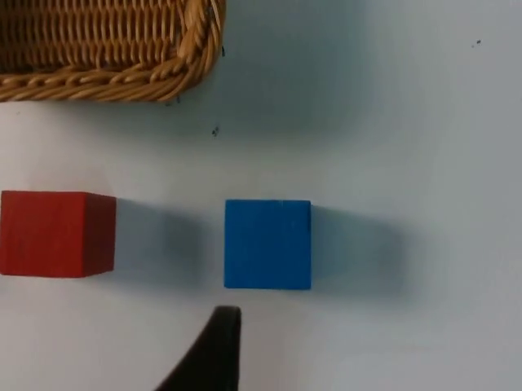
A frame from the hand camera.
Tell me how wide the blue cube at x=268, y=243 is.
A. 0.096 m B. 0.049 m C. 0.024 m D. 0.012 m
B.
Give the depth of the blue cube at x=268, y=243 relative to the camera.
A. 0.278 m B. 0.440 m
A.
